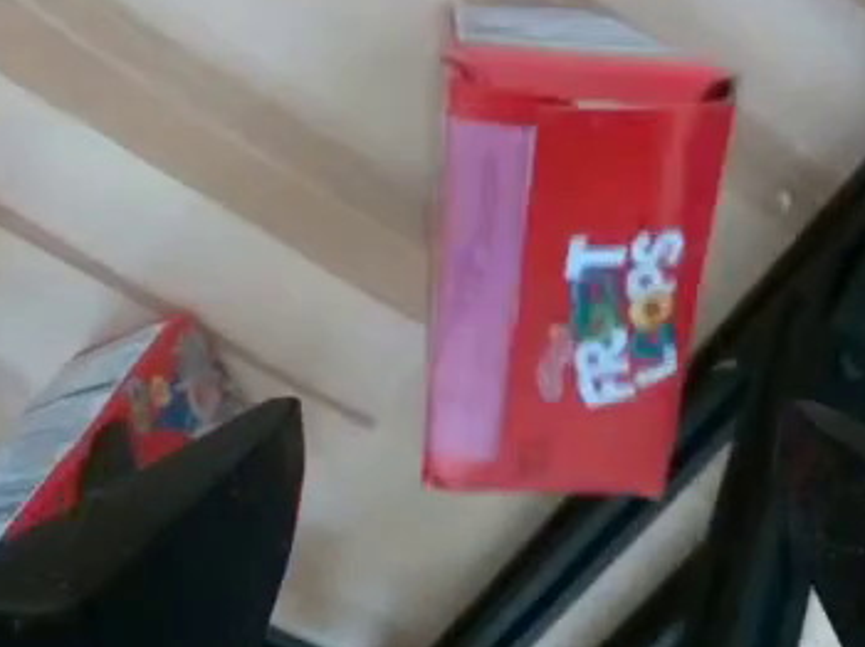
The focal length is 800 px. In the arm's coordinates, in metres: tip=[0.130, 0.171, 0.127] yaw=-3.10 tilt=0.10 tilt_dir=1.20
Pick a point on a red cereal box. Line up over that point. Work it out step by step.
Red cereal box: pixel (582, 255)
Spot straight below the gripper: (537, 365)
Gap right in the image ≈ 0.006 m
Gap up in the image ≈ 0.019 m
Image right, in the arm's axes = (cos(yaw), sin(yaw)) = (cos(-3.10), sin(-3.10)) = (-0.999, -0.042)
Image up, in the arm's axes = (-sin(yaw), cos(yaw)) = (0.042, -0.999)
Move = gap right × image right + gap up × image up = 0.006 × (-0.999, -0.042) + 0.019 × (0.042, -0.999) = (-0.005, -0.019) m
Goal = tip + move = (0.130, 0.171) + (-0.005, -0.019) = (0.125, 0.152) m
Distance to move = √((-0.005)² + (-0.019)²) = 0.01965 m
Already lined up (within 0.02 m)? 0.01965 < 0.02, so yes
